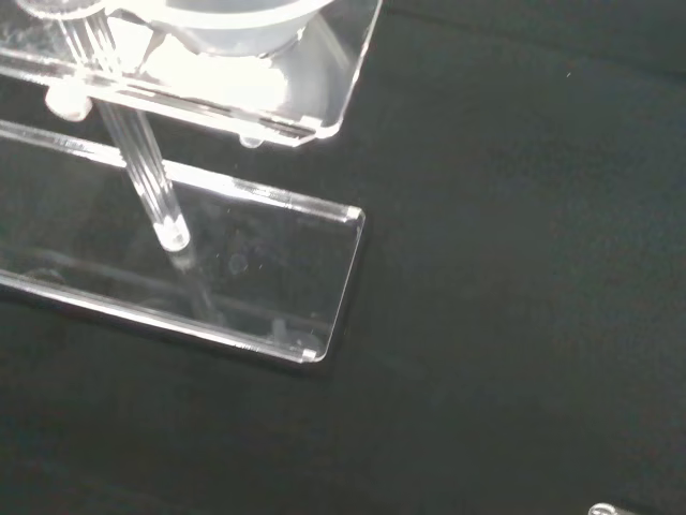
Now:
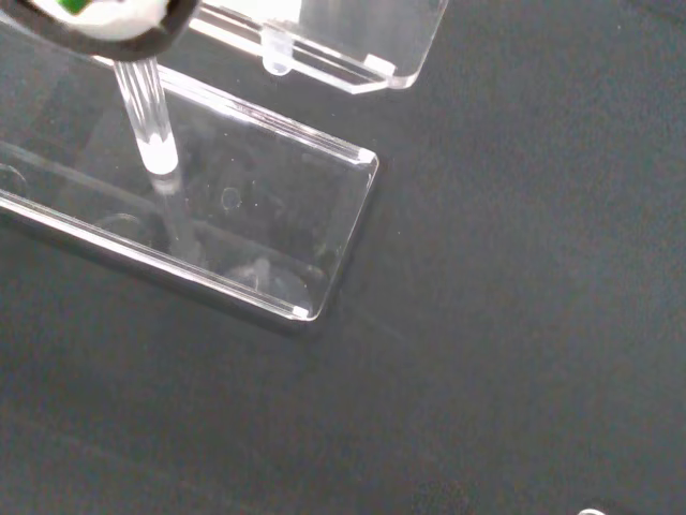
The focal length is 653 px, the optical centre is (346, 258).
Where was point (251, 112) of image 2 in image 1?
[248, 189]
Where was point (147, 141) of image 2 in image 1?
[161, 223]
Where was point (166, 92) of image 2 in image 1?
[174, 183]
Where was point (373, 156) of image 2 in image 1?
[359, 211]
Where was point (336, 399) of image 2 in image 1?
[348, 430]
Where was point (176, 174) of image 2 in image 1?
[190, 249]
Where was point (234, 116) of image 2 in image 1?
[235, 195]
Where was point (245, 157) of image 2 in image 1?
[248, 227]
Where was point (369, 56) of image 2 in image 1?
[303, 116]
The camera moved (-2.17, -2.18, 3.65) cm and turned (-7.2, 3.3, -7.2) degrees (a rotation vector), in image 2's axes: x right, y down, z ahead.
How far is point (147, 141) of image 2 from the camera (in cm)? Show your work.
In image 1: (161, 223)
Lens distortion: small
Corrected for the turn = (161, 223) rotated by (7.2, -3.3, 7.2) degrees = (127, 112)
Parallax in y = 112 - 141 = -29 px
Pixels from centre = 112 - 258 = -146 px
Depth = (focal length × move down - pixels from centre × move ahead) / parallax = (653 × (-2.18) - (-146) × 3.65) / (-29) = (-1423.54 - (-532.9)) / (-29) = -890.64 / (-29) = 30.7 cm
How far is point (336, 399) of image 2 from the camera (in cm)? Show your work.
In image 1: (348, 430)
Lens distortion: small
Corrected for the turn = (348, 430) rotated by (7.2, -3.3, 7.2) degrees = (295, 342)
Parallax in y = 342 - 399 = -57 px
Pixels from centre = 342 - 258 = 84 px
Depth = (focal length × move down - pixels from centre × move ahead) / parallax = (653 × (-2.18) - 84 × 3.65) / (-57) = (-1423.54 - 306.6) / (-57) = -1730.14 / (-57) = 30.4 cm
